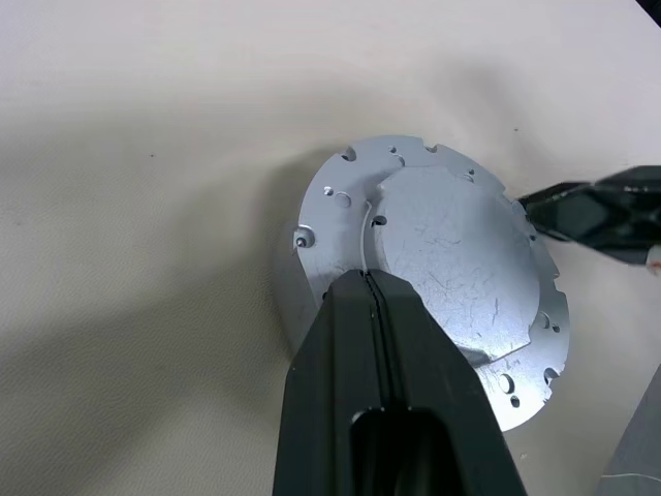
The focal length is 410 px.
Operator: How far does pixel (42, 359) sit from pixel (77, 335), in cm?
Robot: 0.9 centimeters
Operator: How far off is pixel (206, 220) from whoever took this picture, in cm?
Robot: 13.0 centimeters
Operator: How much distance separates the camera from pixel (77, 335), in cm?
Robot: 10.3 centimeters
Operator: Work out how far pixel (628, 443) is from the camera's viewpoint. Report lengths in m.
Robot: 0.168 meters
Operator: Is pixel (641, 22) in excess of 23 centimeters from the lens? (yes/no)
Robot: yes
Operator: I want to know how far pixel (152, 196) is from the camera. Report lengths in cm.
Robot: 12.6 centimeters
